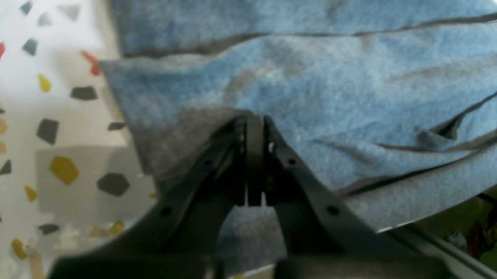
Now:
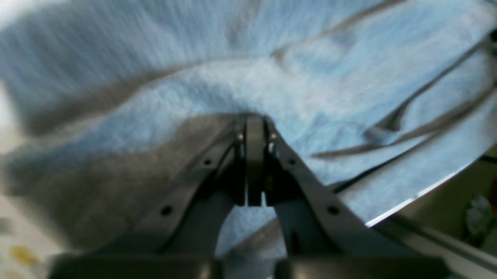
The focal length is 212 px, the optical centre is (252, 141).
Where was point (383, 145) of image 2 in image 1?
[435, 150]
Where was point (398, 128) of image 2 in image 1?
[452, 138]
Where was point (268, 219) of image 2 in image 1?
hidden
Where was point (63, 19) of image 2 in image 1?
out of view
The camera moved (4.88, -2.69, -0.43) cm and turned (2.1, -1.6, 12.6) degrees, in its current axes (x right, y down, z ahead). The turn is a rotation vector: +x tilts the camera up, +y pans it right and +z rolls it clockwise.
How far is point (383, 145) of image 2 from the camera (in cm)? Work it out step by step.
In image 1: (435, 150)
Lens distortion: small
Corrected for the turn = (435, 150) rotated by (-2.1, 1.6, -12.6) degrees = (444, 116)
Shift in x = 444 − 383 = 61 px
Pixels from centre = 444 − 252 = 192 px
Depth = (focal length × move right − pixels from centre × move ahead) / shift = (212 × 4.88 − 192 × (-0.43)) / 61 = (1034.56 − (-82.56)) / 61 = 1117.12 / 61 = 18.3 cm
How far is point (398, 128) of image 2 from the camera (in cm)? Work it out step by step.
In image 1: (452, 138)
Lens distortion: small
Corrected for the turn = (452, 138) rotated by (-2.1, 1.6, -12.6) degrees = (458, 100)
Shift in x = 458 − 398 = 60 px
Pixels from centre = 458 − 252 = 206 px
Depth = (focal length × move right − pixels from centre × move ahead) / shift = (212 × 4.88 − 206 × (-0.43)) / 60 = (1034.56 − (-88.58)) / 60 = 1123.14 / 60 = 18.7 cm
